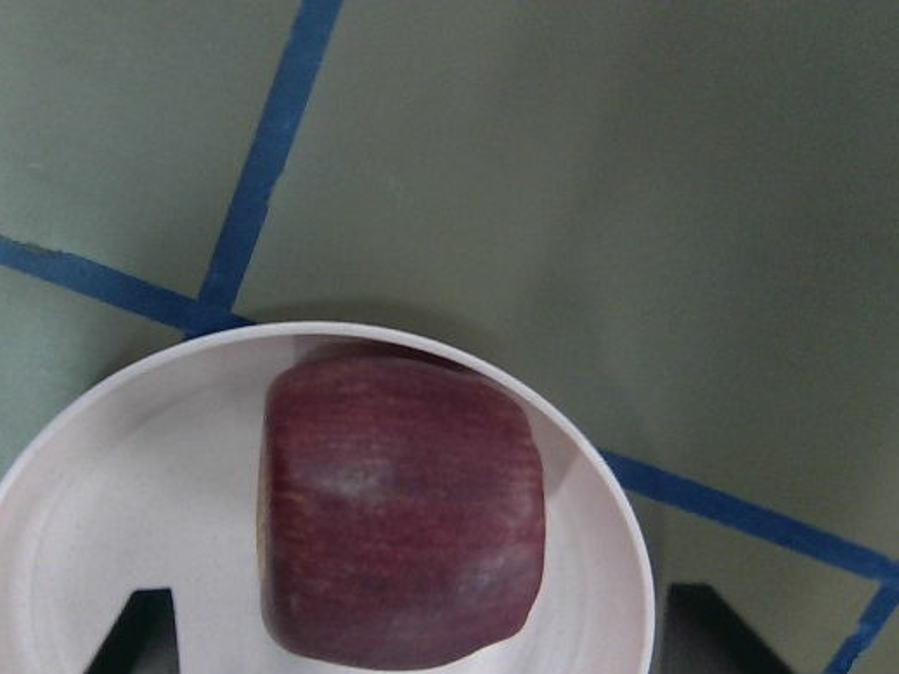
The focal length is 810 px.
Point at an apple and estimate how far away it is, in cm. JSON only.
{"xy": [404, 494], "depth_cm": 16.9}
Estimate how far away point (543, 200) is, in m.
0.222
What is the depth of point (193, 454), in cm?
23.2
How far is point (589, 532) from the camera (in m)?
0.234
